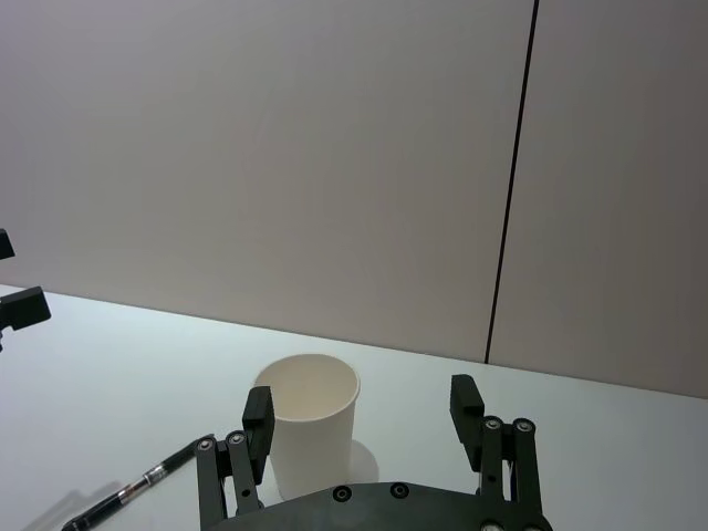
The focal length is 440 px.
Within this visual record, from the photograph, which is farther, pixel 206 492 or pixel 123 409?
pixel 123 409

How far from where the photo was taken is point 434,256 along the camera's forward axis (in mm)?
534

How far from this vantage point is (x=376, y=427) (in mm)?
475

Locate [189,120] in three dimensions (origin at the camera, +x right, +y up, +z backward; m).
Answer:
(-0.210, 0.188, -0.559)

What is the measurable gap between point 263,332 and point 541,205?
41.6 cm

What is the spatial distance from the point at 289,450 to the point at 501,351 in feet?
1.065

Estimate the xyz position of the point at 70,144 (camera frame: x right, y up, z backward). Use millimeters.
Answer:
(-414, 178, -632)

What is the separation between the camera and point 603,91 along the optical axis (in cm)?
41.5

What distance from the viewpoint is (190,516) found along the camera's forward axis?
388 mm

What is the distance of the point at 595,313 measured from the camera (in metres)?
0.502

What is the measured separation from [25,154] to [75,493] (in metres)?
0.523

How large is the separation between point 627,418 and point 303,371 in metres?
0.365

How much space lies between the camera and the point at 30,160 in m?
0.667

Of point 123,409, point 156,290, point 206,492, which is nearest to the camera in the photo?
point 206,492

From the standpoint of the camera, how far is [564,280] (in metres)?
0.498

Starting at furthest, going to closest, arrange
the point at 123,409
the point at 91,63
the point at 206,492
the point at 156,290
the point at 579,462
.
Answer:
the point at 156,290, the point at 91,63, the point at 123,409, the point at 579,462, the point at 206,492

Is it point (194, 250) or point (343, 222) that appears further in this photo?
point (194, 250)

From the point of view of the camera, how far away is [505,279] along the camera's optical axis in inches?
20.42

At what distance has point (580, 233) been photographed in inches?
18.60

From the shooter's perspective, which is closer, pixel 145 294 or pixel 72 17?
pixel 72 17

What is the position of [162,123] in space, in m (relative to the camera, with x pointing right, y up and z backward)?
(-0.252, 0.189, -0.573)

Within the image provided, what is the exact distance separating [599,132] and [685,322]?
0.772ft

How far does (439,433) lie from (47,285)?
2.363 feet
